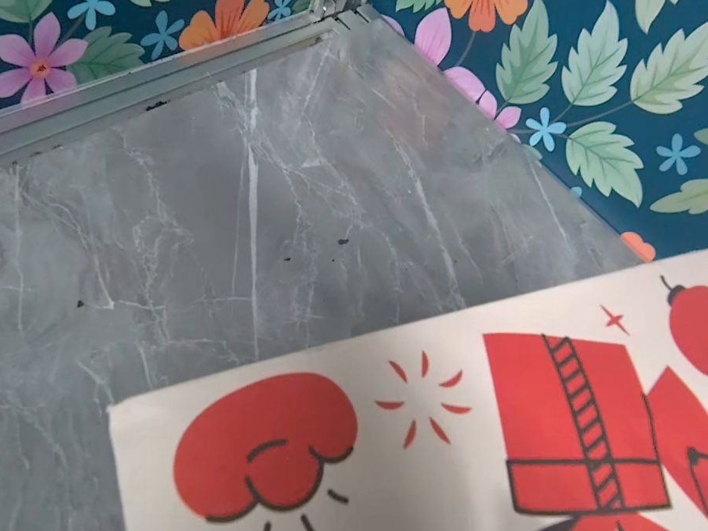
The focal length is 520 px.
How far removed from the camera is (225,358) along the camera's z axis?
0.788ft

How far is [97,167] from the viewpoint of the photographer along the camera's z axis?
268 mm

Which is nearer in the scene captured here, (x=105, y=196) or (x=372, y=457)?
(x=372, y=457)

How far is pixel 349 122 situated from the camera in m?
0.372

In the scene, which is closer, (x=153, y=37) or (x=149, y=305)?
(x=149, y=305)

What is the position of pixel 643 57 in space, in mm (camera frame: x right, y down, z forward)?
(218, -146, 407)

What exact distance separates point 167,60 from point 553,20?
304 mm

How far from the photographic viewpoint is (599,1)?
1.340 feet

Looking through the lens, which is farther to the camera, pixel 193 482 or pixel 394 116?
pixel 394 116

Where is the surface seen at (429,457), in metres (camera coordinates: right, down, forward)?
(0.017, 0.042, 0.120)

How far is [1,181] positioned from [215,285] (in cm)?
10.8

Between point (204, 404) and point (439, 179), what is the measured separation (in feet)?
0.961

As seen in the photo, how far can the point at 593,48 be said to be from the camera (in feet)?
1.391

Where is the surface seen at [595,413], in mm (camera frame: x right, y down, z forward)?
(63, 36, 136)

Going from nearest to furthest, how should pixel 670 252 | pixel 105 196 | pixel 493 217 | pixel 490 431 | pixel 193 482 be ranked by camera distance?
pixel 193 482 → pixel 490 431 → pixel 105 196 → pixel 493 217 → pixel 670 252

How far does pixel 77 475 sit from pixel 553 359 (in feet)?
0.567

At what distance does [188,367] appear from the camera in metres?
0.231

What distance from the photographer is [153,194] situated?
0.274 meters

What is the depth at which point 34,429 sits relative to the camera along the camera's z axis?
0.194m

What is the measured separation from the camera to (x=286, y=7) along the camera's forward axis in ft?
1.605

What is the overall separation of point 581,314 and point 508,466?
0.170 ft

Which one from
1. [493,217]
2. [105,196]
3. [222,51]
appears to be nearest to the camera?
[105,196]

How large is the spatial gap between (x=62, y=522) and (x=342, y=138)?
26.2cm
